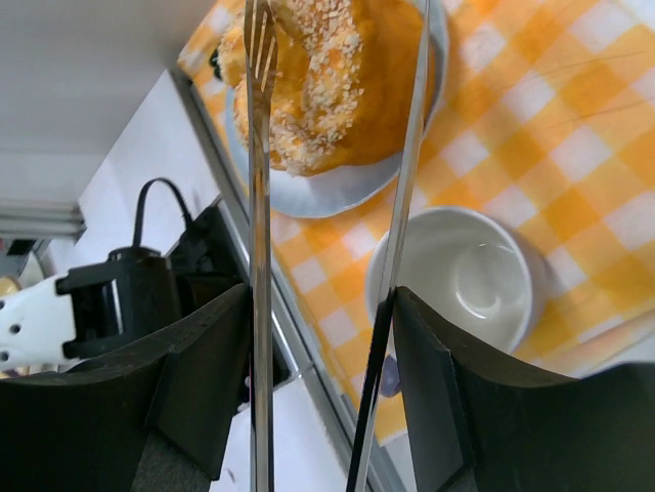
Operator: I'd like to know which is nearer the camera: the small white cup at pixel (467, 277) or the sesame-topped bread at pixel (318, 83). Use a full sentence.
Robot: Of the sesame-topped bread at pixel (318, 83) and the small white cup at pixel (467, 277), the one nearer the lens is the sesame-topped bread.
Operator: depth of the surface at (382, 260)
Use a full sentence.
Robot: Relative to the camera, the surface at (382, 260) sits at a depth of 8.3 in.
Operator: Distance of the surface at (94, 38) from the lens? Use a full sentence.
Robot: The surface at (94, 38) lies at roughly 16.2 in from the camera.
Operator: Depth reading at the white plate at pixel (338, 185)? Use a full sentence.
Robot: The z-distance from the camera to the white plate at pixel (338, 185) is 12.0 in.
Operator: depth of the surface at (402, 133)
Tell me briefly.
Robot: The surface at (402, 133) sits 10.3 in from the camera.
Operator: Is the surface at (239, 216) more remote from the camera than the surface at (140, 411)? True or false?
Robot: True
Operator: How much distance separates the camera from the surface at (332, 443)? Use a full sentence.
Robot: The image puts the surface at (332, 443) at a depth of 13.1 in.
